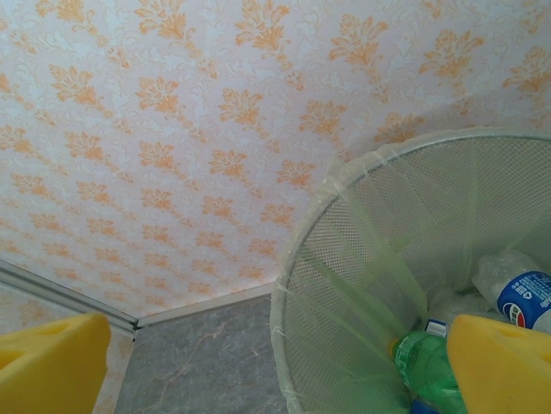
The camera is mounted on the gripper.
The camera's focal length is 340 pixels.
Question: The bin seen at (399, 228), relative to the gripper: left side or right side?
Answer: Pretty sure it's right.

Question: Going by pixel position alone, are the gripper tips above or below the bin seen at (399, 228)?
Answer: In the photo, the gripper tips are below the bin seen at (399, 228).

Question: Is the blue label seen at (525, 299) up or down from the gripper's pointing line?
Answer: Go down.

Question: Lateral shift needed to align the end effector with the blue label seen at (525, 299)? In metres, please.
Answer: It comes to 0.224 metres to the right.

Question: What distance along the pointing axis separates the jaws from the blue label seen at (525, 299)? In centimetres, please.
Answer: Around 16.7 centimetres to go.

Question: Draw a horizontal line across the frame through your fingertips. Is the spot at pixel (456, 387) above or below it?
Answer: The spot at pixel (456, 387) appears below the fingertips in the frame.

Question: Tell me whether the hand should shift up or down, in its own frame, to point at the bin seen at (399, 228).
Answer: Move the gripper down.

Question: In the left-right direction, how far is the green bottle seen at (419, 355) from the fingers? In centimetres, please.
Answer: Should be 13.5 centimetres to the right.

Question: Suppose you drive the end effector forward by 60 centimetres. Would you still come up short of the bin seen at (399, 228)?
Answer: no

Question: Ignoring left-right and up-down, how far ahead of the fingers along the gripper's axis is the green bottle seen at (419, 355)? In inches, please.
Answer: Around 6.2 inches to go.

